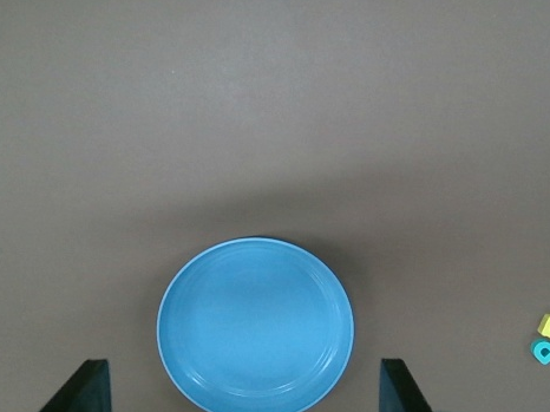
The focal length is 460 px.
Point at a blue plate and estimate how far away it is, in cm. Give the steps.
Position in the image: (254, 329)
Opposite edges: (157, 329), (353, 329)
Span in the image = 353 − 157 = 196 px
Real span ≈ 19.6 cm
Depth = focal length × real span ÷ span in the image = 460 × 19.6 ÷ 196 = 46.0 cm
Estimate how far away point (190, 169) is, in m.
0.458
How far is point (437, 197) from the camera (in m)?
0.470
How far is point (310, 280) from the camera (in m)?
0.471
